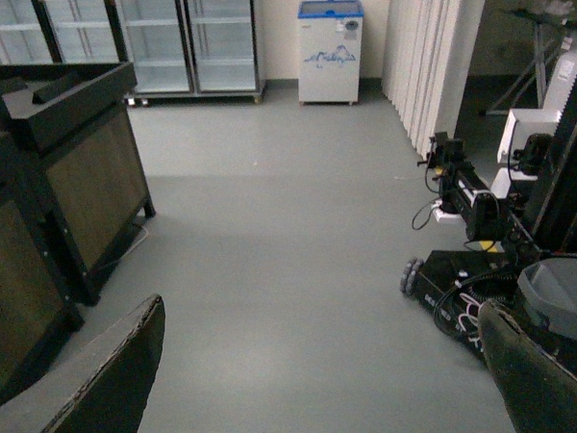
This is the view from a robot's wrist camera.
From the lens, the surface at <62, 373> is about 7 centimetres away.
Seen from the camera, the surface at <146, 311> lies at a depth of 9 centimetres.
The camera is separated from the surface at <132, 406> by 8 centimetres.
